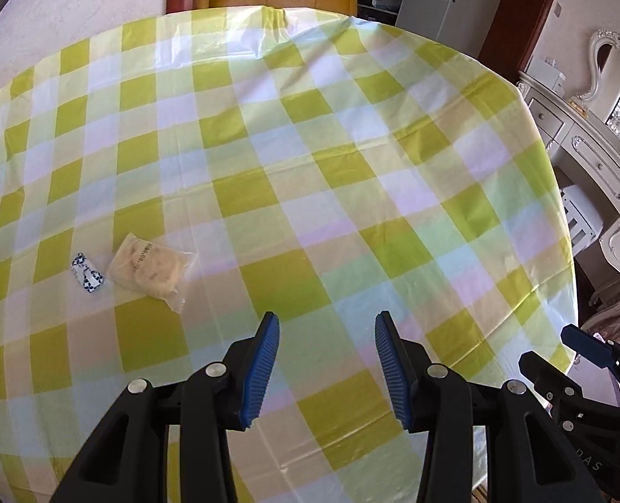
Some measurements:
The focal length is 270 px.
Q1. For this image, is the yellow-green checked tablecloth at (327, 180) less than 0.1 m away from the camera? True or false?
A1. False.

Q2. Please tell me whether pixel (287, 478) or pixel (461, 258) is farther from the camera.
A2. pixel (461, 258)

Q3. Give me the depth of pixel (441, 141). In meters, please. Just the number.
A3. 0.283

